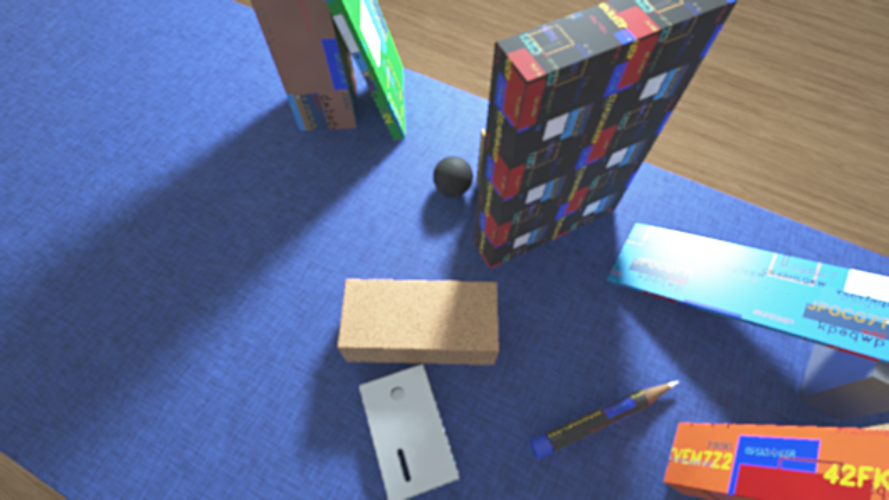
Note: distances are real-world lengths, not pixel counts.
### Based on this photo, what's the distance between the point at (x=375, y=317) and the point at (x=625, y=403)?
208 mm

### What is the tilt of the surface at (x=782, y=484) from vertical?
20 degrees

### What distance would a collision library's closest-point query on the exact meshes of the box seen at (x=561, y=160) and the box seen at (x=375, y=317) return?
31 mm

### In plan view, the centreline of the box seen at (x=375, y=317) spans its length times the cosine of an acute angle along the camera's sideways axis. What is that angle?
1 degree

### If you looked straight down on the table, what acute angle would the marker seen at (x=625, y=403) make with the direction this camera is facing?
67 degrees

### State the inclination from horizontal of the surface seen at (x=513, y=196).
90 degrees

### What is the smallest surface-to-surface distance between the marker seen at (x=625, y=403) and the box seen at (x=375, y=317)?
65 mm

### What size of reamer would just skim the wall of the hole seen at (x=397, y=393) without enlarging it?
11 mm

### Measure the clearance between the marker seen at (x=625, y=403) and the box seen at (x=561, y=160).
147 mm

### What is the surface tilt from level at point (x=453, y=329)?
0 degrees

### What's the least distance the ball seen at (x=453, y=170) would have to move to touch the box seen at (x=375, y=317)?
100 mm

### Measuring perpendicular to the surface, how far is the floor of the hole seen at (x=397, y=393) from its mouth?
8 mm

